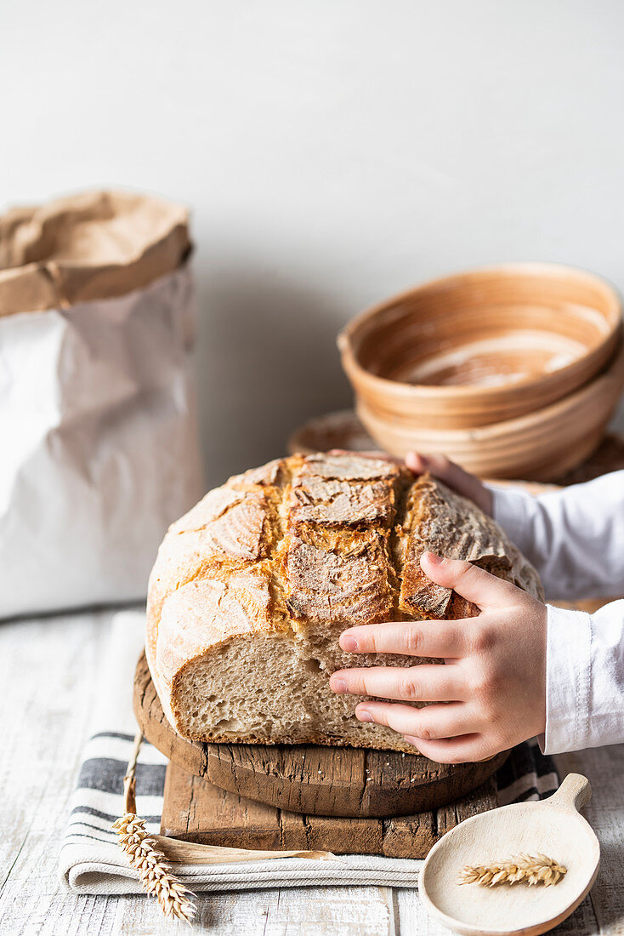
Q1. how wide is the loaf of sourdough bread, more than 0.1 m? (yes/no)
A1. Yes

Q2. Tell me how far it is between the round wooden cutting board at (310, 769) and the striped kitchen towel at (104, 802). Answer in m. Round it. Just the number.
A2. 0.15

